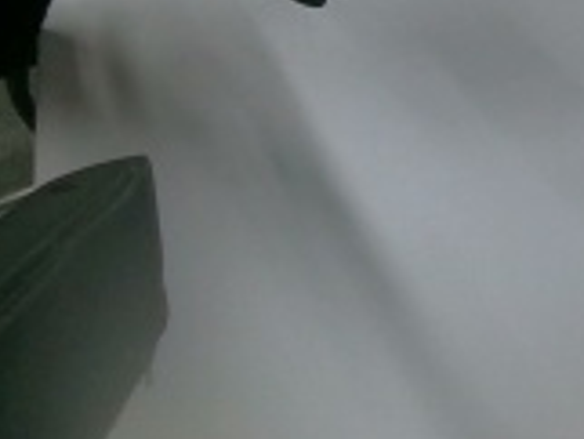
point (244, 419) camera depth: 23.7 centimetres
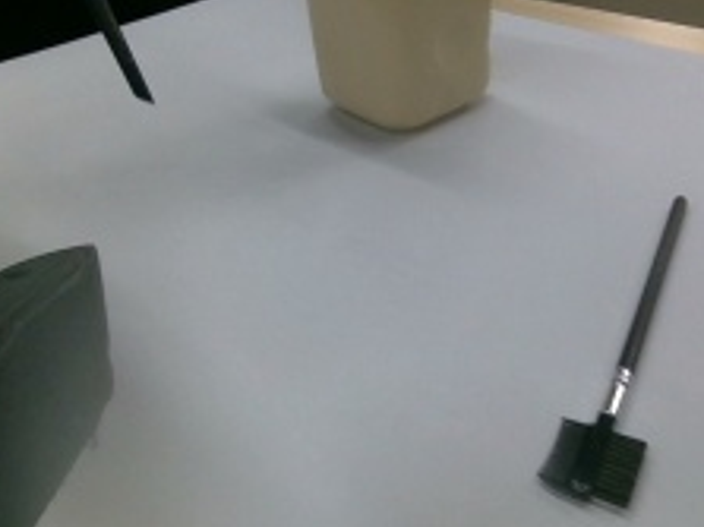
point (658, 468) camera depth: 19.8 centimetres
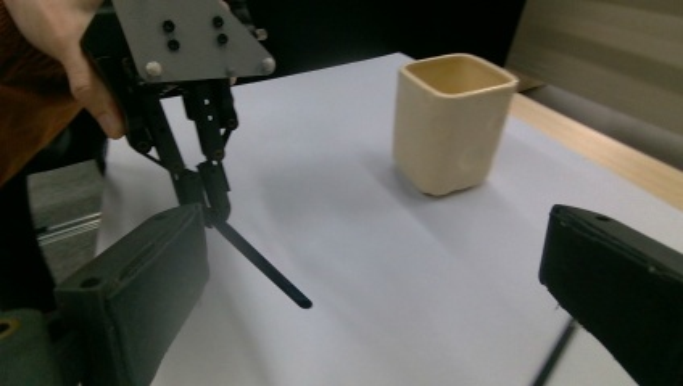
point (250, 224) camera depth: 32.8 centimetres
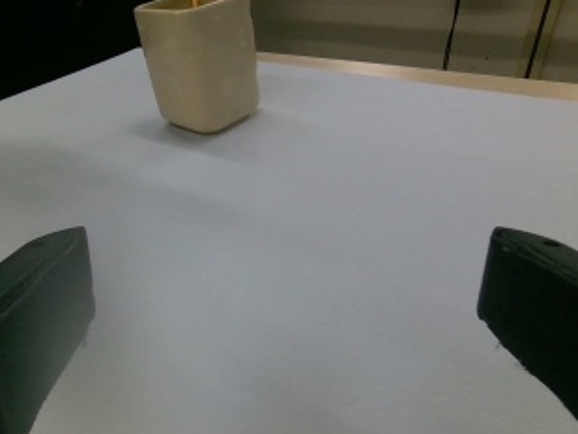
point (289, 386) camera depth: 17.7 centimetres
